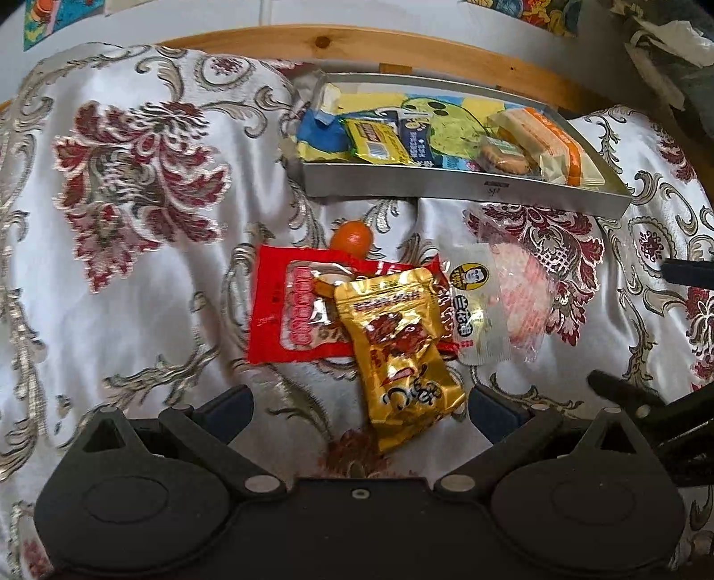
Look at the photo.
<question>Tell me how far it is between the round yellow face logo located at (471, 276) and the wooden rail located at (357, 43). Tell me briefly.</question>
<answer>Looks like 38.2cm.</answer>
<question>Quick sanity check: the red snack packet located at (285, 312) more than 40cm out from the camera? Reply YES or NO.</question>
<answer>NO.</answer>
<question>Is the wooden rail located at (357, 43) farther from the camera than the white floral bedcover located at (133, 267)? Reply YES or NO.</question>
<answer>YES.</answer>
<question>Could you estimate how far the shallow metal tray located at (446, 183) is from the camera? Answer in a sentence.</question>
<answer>I'd estimate 26.7cm.</answer>
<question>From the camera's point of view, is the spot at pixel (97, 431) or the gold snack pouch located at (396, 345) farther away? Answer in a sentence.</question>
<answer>The more distant is the gold snack pouch located at (396, 345).</answer>
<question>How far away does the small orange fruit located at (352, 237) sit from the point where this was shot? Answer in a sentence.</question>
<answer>It's roughly 24.9cm from the lens.</answer>
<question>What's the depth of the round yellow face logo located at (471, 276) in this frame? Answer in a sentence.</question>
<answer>Its depth is about 21.9cm.</answer>
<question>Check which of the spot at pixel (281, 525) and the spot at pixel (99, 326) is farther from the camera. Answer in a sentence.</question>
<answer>The more distant is the spot at pixel (99, 326).</answer>
